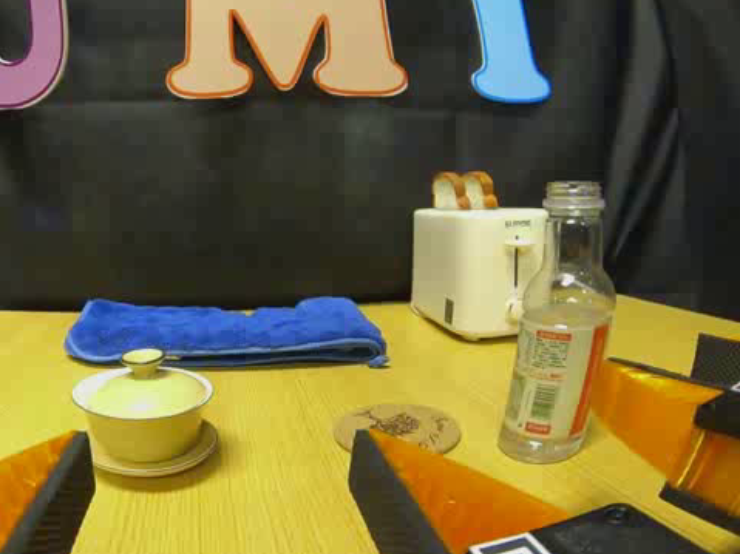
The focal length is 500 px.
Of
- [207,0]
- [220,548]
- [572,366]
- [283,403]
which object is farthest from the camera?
[207,0]

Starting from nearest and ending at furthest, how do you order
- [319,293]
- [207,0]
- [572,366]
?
[572,366] < [207,0] < [319,293]

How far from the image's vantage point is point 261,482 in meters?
0.27

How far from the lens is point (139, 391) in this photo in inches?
9.87

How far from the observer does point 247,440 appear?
0.32 m

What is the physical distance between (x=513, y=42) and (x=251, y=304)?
61.6cm

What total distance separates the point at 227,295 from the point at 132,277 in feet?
0.46

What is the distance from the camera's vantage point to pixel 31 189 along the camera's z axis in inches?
21.41

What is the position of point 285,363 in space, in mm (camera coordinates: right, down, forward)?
(-81, 98, 479)

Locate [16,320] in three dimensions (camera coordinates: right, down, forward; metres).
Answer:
(-0.477, 0.081, 0.551)

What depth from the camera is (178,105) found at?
1.863 ft

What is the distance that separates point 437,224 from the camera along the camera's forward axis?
0.60 m

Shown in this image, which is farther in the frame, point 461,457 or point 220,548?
point 461,457

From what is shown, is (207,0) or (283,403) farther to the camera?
(207,0)

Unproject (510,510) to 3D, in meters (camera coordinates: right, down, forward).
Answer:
(0.039, 0.065, 0.108)

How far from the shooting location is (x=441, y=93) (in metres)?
0.67

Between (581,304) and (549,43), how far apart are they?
2.113ft

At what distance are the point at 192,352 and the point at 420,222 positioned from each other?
1.202 feet

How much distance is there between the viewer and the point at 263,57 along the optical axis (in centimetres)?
57.6

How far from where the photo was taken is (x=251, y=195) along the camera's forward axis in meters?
0.64

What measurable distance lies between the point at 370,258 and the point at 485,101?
12.69 inches

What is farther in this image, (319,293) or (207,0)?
(319,293)

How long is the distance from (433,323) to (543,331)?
0.36m
